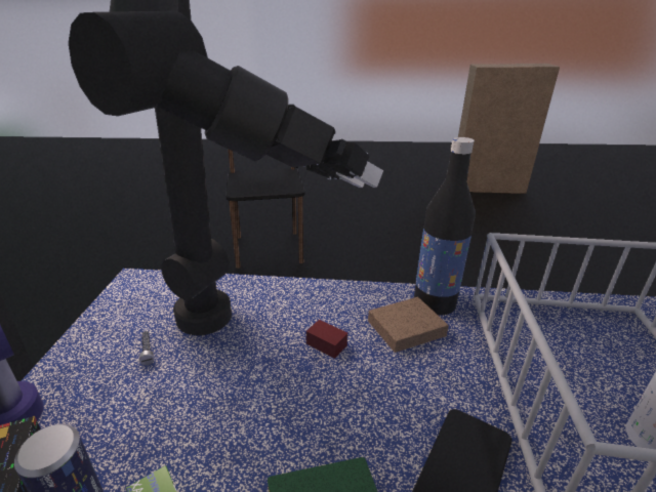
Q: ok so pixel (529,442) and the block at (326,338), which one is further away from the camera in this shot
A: the block at (326,338)
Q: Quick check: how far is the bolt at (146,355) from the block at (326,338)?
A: 27.7 cm
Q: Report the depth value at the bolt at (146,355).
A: 61.3 cm
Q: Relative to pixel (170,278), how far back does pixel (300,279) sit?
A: 19.1 cm
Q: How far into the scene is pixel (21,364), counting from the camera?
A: 159.0 cm
